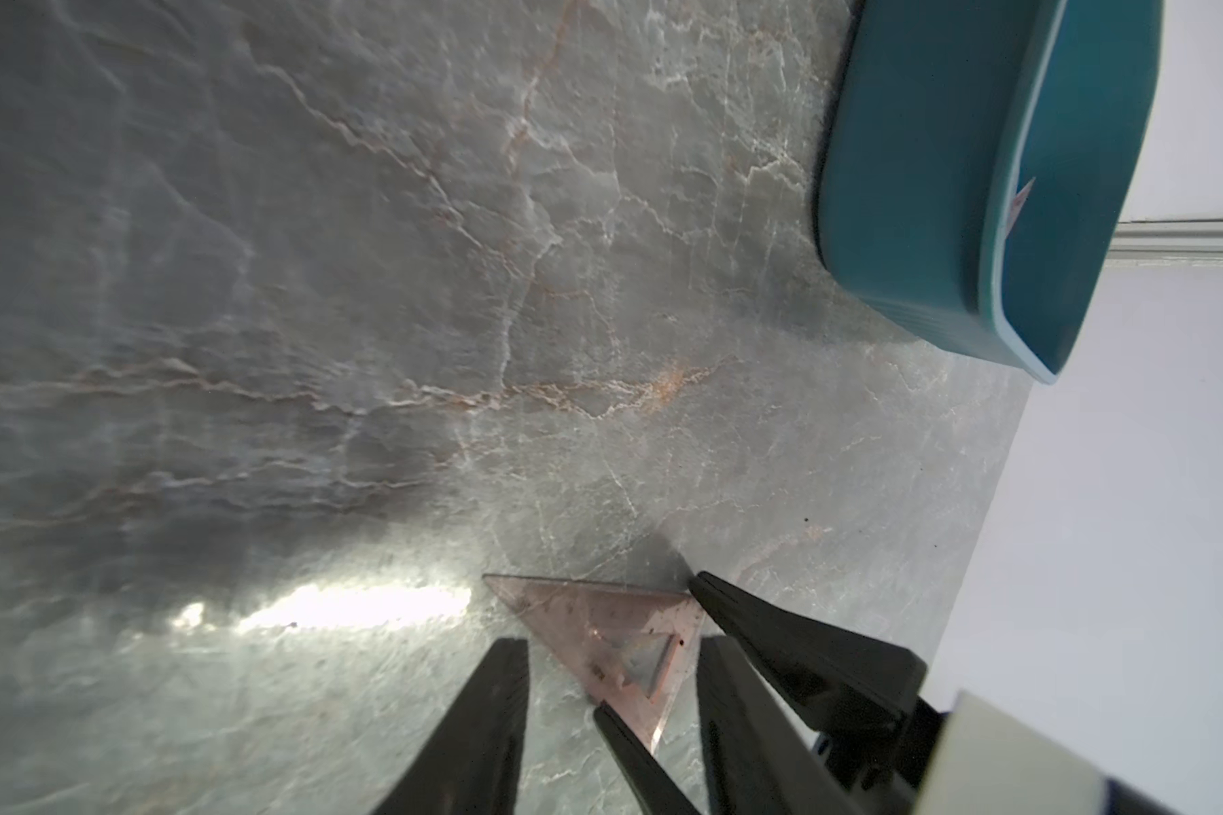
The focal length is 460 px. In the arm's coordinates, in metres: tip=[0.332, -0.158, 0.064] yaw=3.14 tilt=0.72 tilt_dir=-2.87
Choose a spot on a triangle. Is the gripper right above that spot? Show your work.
Triangle: pixel (620, 635)
Going straight down, the gripper lands at: (494, 551)
Error right in the picture ≈ 0.047 m
Error up in the picture ≈ -0.055 m
Picture right, in the arm's axes = (cos(yaw), sin(yaw)) = (cos(3.14), sin(3.14)) = (-1.000, 0.002)
Picture up, in the arm's axes = (-sin(yaw), cos(yaw)) = (-0.002, -1.000)
Move = error right × picture right + error up × picture up = 0.047 × (-1.000, 0.002) + (-0.055) × (-0.002, -1.000) = (-0.047, 0.055) m
New position = tip + move = (0.332, -0.158) + (-0.047, 0.055) = (0.285, -0.103) m
Length of the move = √((-0.047)² + 0.055²) = 0.072 m
Lined up (within 0.02 m)? 0.072 ≥ 0.02, so no
